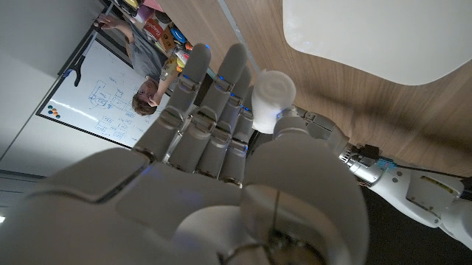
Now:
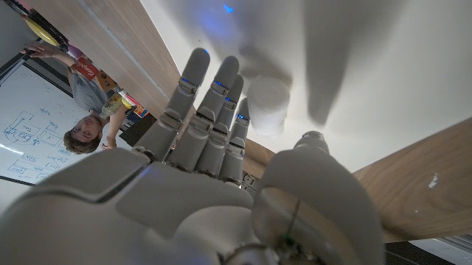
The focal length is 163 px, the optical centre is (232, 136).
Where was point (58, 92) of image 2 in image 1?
[120, 62]
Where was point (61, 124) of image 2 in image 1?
[125, 91]
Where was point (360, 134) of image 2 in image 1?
out of view
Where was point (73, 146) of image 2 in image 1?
[141, 106]
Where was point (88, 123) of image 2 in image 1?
[149, 86]
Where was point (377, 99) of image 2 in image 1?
out of view
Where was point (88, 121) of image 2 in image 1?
[149, 85]
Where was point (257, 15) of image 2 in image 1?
out of view
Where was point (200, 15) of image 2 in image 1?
out of view
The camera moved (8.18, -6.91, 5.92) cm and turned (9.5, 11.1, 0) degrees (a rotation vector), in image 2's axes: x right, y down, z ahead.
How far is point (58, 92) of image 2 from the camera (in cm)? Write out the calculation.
Same point in image 1: (120, 62)
Lens distortion: small, but non-square pixels can throw off triangulation
Estimated depth ≈ 140.1 cm
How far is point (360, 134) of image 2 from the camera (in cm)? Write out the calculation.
Same point in image 1: out of view, so can't triangulate
Estimated depth ≈ 12.9 cm
